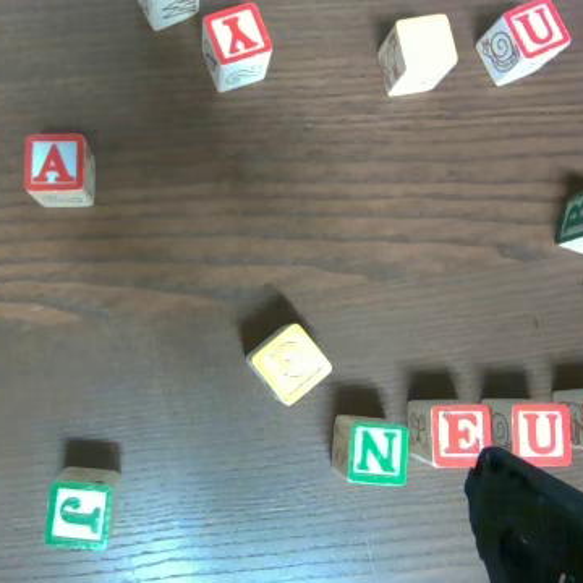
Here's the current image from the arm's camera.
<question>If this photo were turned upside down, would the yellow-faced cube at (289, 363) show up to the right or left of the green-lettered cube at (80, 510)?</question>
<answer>Left.</answer>
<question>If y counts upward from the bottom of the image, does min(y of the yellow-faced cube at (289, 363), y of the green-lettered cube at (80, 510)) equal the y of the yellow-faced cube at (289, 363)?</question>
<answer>No.</answer>
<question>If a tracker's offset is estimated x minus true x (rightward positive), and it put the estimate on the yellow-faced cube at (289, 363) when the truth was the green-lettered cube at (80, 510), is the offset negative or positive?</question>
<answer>Positive.</answer>
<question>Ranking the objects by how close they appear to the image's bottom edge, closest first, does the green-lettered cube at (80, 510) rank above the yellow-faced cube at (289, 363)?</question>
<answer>Yes.</answer>
